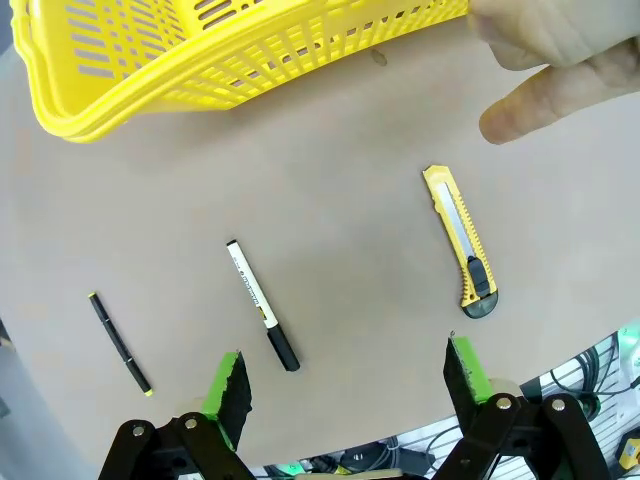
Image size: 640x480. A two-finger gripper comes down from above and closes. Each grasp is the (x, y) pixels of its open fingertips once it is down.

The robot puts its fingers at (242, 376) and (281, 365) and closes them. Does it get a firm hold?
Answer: No

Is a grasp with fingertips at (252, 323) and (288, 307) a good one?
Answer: Yes

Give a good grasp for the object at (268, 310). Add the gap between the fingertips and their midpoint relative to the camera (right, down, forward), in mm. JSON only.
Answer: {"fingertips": [[251, 312], [280, 300]], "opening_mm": 32, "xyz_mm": [-49, 58, 332]}

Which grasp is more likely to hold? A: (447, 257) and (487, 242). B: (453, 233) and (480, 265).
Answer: A

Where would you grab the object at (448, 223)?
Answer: [[440, 251], [488, 233]]

